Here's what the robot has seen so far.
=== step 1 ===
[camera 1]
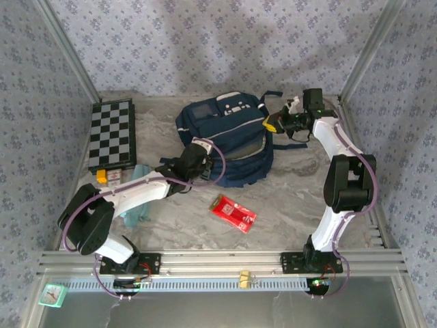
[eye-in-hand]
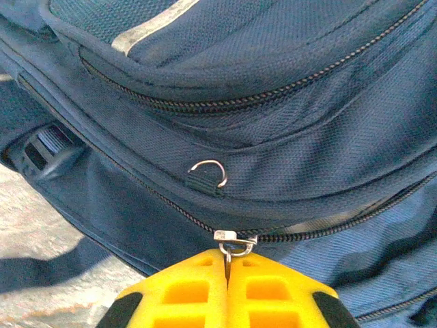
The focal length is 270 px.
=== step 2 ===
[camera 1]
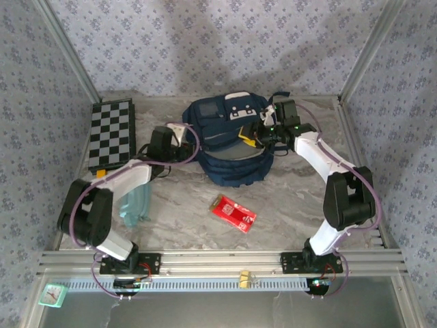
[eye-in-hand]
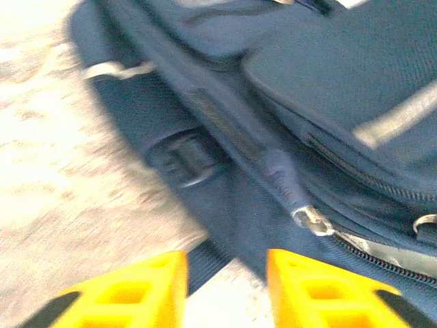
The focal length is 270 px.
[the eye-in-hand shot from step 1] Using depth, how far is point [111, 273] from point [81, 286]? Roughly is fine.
2 centimetres.
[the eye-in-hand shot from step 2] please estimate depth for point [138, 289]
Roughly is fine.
7 centimetres.
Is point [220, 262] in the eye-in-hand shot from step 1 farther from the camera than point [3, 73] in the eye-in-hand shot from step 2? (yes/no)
No.
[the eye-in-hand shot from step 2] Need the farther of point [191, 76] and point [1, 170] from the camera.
Point [1, 170].
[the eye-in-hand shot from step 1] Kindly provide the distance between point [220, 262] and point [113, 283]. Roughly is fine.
15 centimetres.
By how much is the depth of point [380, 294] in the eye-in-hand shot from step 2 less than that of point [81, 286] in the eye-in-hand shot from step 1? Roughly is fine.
13 centimetres.
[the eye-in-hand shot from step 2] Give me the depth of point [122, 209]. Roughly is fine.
21 centimetres.
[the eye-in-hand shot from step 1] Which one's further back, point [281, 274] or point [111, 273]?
Point [111, 273].
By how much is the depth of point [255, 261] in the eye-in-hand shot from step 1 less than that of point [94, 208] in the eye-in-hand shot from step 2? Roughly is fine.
12 centimetres.
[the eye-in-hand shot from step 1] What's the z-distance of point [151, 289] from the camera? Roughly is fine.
6 centimetres.
